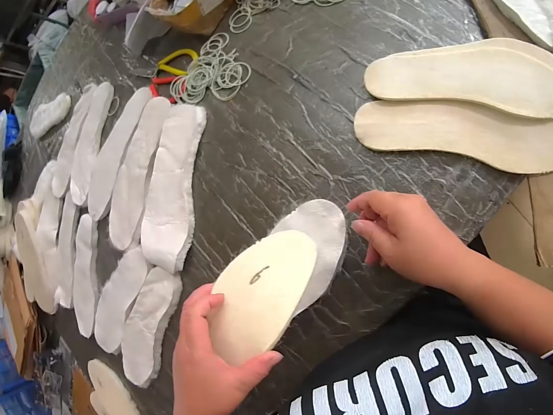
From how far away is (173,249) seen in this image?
1.419 feet

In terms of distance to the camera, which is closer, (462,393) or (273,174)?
(462,393)

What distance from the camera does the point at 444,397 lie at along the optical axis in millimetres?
167

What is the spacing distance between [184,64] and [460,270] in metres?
0.533

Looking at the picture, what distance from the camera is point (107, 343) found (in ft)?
1.688

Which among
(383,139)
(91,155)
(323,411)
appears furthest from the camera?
(91,155)

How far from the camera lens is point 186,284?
456 mm

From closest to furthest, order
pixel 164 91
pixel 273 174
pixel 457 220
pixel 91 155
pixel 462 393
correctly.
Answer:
pixel 462 393 → pixel 457 220 → pixel 273 174 → pixel 164 91 → pixel 91 155

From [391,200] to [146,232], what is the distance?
0.378 m

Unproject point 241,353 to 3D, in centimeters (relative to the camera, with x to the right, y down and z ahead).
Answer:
(-3.6, 13.9, 26.6)

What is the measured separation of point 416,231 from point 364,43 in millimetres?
272

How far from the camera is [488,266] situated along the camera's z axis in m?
0.216

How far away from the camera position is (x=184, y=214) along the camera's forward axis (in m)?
0.441

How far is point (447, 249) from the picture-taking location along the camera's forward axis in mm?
230

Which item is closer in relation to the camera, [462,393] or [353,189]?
[462,393]

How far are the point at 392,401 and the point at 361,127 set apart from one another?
0.301 metres

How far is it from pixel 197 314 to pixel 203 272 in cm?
19.1

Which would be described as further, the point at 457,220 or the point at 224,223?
the point at 224,223

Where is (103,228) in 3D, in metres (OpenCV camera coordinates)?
(-0.356, 0.031, 0.545)

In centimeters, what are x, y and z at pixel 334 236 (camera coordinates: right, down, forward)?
(6.8, 3.4, 34.8)

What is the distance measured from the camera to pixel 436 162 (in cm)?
31.9

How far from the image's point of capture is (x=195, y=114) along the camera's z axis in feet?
1.475

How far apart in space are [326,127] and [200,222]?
8.97 inches
